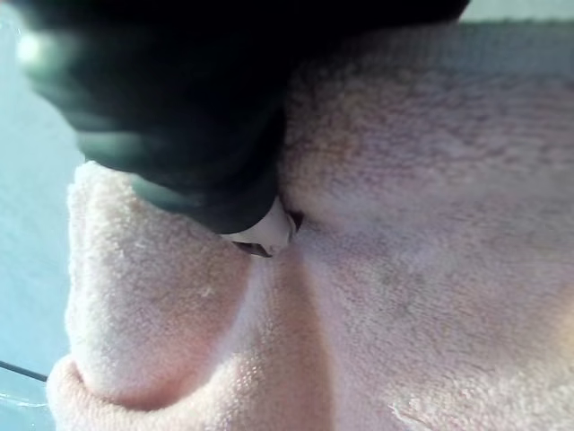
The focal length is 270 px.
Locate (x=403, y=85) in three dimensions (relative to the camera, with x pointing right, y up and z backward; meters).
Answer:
(0.034, 0.038, -0.074)

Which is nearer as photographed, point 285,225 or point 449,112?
point 449,112

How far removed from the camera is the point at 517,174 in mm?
76

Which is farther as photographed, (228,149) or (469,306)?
(469,306)

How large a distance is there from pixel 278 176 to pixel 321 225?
1.13 inches

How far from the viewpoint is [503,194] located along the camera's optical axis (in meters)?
0.083

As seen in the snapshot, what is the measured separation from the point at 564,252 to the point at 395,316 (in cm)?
5.8

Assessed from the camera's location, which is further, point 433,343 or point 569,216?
point 433,343

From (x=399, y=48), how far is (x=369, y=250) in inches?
2.63

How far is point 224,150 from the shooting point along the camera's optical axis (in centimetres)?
6.1

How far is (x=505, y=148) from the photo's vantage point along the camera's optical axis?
7.5cm

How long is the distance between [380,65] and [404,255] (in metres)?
0.066

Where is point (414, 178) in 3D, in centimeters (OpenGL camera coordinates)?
(4.3, 1.5, -8.7)

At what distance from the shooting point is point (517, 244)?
9.1 cm

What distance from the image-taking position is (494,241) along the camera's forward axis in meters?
0.094

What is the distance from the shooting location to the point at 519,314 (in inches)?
3.92

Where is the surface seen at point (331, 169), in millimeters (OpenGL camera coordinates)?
(18, 19, -92)

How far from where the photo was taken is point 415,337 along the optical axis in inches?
4.27

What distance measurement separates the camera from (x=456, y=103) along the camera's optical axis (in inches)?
2.97

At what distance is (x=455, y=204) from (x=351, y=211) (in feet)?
0.110

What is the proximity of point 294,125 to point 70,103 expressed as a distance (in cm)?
5.7
